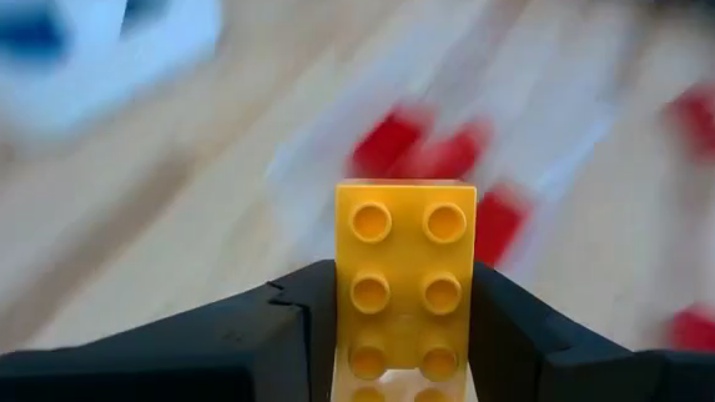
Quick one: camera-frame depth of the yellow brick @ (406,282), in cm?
9
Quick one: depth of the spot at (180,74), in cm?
34
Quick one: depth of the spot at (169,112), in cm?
32
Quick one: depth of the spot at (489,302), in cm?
8
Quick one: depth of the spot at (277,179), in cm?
30
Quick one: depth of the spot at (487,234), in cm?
27
